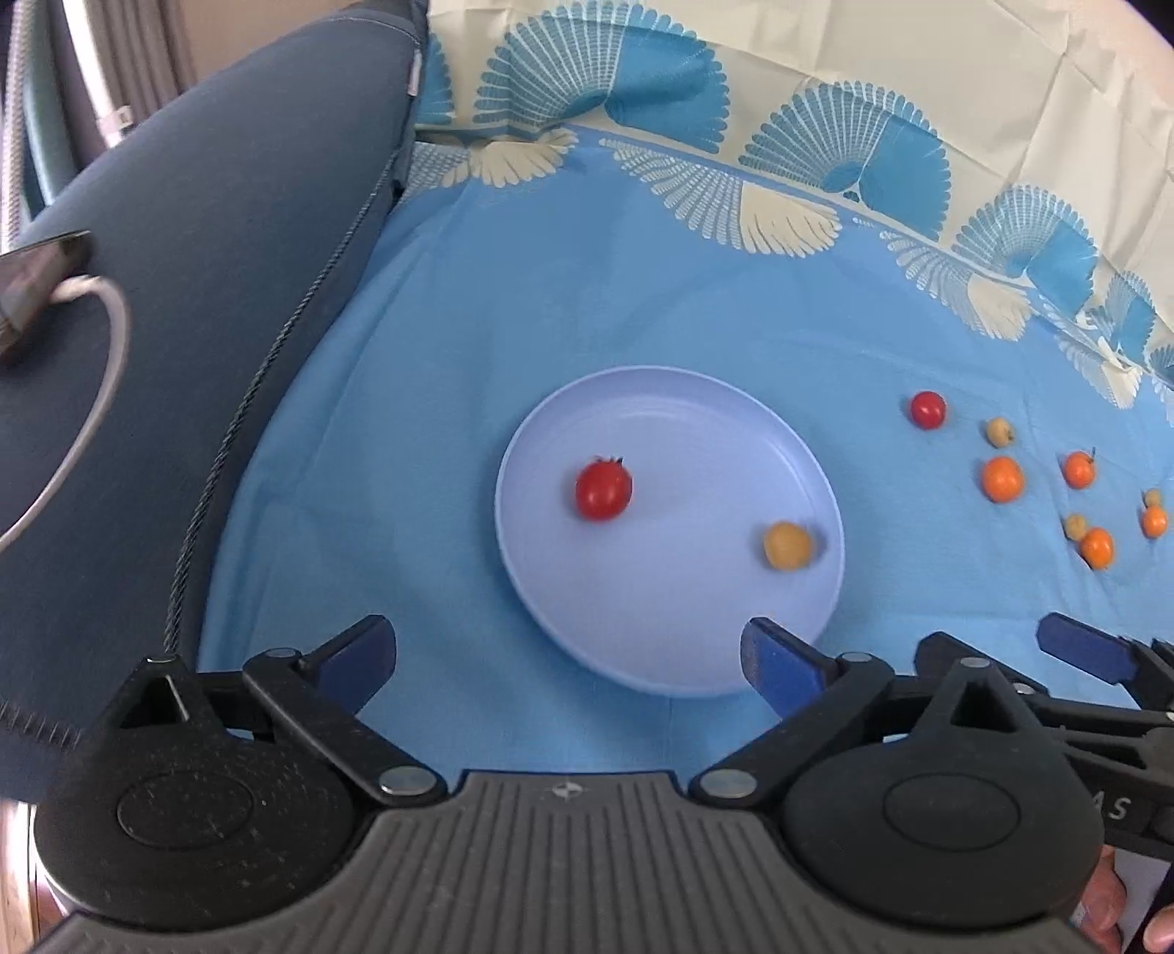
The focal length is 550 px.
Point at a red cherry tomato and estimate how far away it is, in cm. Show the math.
Location: (603, 487)
Edge pixels: (603, 459), (603, 522)
Apparent size = 522 - 459 = 63 px
Actual size ≈ 3.3 cm
Depth = focal length × actual size / apparent size = 550 × 3.3 / 63 = 28.8 cm
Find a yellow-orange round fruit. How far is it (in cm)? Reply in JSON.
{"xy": [787, 544], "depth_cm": 28.2}
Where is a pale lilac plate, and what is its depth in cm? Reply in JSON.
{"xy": [660, 412], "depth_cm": 33.0}
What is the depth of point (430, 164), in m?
0.458
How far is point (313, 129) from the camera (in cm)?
28.9
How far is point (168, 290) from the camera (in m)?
0.193
